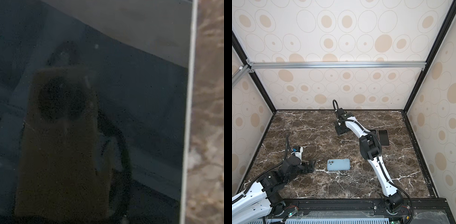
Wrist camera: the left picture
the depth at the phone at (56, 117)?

0.087 metres

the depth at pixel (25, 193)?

0.084 metres

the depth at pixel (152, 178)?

0.092 metres

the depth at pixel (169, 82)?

0.094 metres

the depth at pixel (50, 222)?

0.085 metres

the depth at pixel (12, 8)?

0.084 metres

